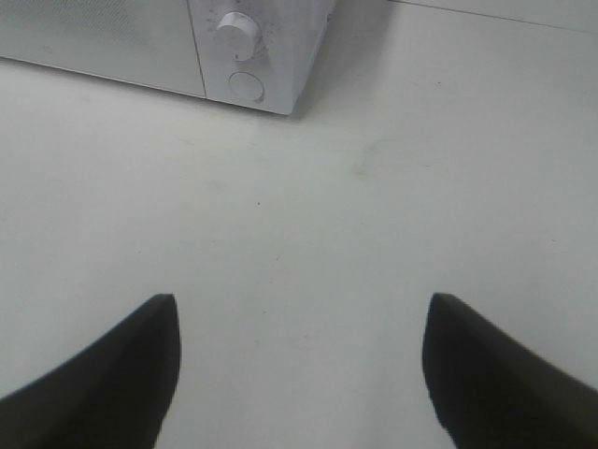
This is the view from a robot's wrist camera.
Could you estimate how far point column 94, row 48 is from the camera (mm)? Reply in plain English. It's roughly 474 millimeters from the lens.
Which of the knob seen at column 238, row 28 or point column 114, row 82 is the shorter distance from the camera? Reply in plain English. I'd say the knob seen at column 238, row 28.
How far does point column 488, row 431 sit from the knob seen at column 238, row 28 (mm)? Reply in plain English. It's about 361 millimeters.
Work out whether point column 171, row 273 or point column 488, row 431 is the more distant one. Reply in plain English. I think point column 171, row 273.
Work out how far point column 389, row 170 is from the camera's viewpoint. In mm, please. Reply in plain English. 464 millimeters or so.
How much distance separates the camera from point column 136, row 302 (mm)? Reply in plain English. That's 386 millimeters.
What is the distance between the camera and point column 297, row 365 (mm)? Reply in plain English. 359 millimeters or so.
